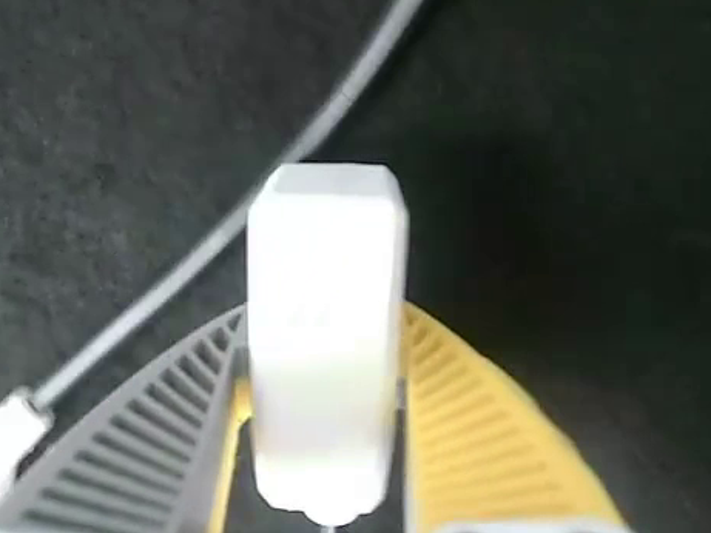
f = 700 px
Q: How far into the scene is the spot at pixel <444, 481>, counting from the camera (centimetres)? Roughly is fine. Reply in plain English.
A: From the viewpoint of this photo, the spot at pixel <444, 481> is 9 centimetres away.
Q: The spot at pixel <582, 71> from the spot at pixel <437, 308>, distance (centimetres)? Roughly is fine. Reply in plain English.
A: The spot at pixel <437, 308> lies at a distance from the spot at pixel <582, 71> of about 5 centimetres.
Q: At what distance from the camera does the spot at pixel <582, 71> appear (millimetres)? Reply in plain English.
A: The spot at pixel <582, 71> lies at roughly 111 millimetres from the camera.
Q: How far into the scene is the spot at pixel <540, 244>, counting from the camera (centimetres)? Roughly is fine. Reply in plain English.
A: The spot at pixel <540, 244> lies at roughly 12 centimetres from the camera.
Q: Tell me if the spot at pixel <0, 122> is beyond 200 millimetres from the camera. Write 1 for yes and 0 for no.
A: 0
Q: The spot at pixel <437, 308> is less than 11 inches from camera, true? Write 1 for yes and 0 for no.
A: 1
